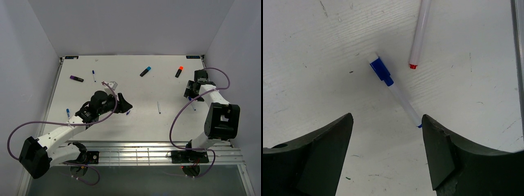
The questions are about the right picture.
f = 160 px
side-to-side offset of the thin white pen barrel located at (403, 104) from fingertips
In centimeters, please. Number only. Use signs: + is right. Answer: +1.9
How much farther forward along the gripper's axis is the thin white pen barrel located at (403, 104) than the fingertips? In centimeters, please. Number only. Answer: 4.5
